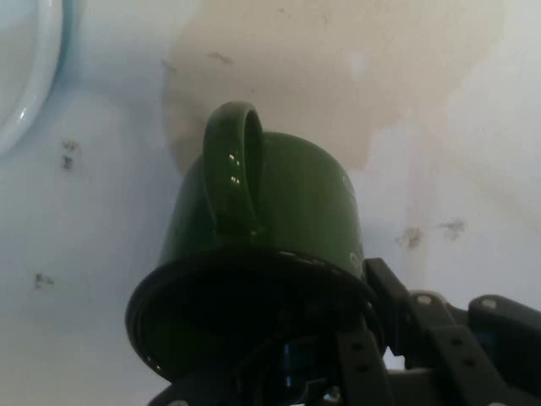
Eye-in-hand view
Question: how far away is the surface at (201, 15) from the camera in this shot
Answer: 23.2 centimeters.

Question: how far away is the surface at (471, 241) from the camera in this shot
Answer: 26.0 centimeters.

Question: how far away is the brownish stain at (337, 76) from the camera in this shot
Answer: 23.8 centimeters.

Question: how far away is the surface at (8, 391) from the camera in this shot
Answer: 30.4 centimeters.

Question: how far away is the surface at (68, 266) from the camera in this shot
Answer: 27.6 centimeters.

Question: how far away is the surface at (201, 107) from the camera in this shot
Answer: 24.6 centimeters.

